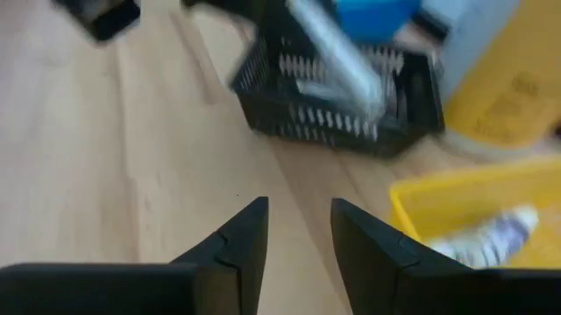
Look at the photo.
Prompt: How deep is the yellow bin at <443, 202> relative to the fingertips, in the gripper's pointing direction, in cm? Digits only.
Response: 5.9

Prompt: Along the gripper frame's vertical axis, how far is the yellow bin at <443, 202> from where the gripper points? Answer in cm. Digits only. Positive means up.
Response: -3.1

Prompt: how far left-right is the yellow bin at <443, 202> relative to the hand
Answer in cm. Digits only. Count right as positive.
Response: 9.1

